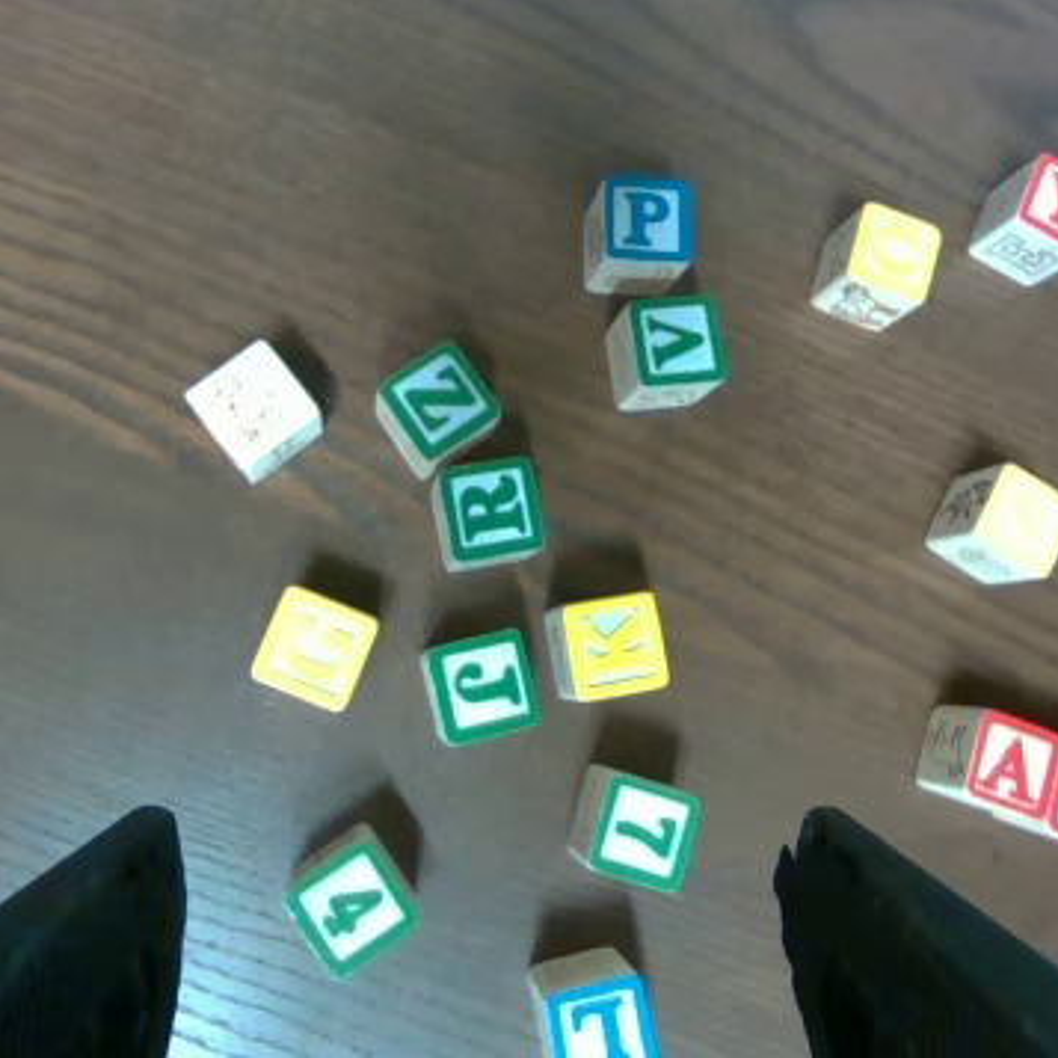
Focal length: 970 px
### Tapping the cream fish block located at (1009, 514) on its left side as the camera sees it: will that move the cream fish block located at (1009, 514) away from the green lettered block located at (481, 686)? Format: JSON
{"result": "yes"}

### Seen through the back of a slide of this image, which side holds the cube located at (881, 247), left or right? Format: JSON
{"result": "left"}

### Would sliding the green lettered block located at (481, 686) a little leftward in the image bring it nearer to the cream fish block located at (1009, 514)? Format: JSON
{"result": "no"}

